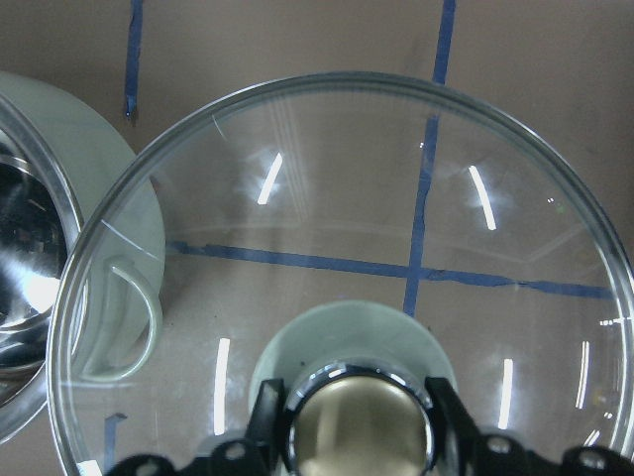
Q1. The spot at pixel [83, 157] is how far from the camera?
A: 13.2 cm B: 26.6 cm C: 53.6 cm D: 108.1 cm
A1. B

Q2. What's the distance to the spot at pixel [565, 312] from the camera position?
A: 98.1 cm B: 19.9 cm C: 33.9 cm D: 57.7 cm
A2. C

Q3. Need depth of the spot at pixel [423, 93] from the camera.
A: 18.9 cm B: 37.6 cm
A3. A

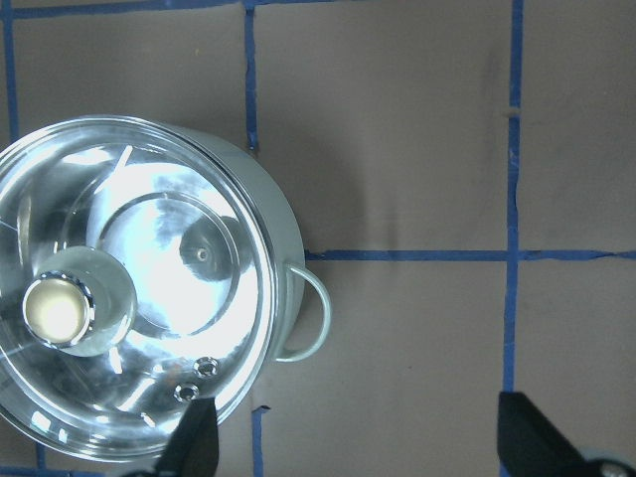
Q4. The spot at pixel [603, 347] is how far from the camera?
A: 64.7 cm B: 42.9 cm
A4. B

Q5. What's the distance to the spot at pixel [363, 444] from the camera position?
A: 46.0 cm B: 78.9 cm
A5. A

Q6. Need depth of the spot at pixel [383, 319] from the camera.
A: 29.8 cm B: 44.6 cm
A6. B

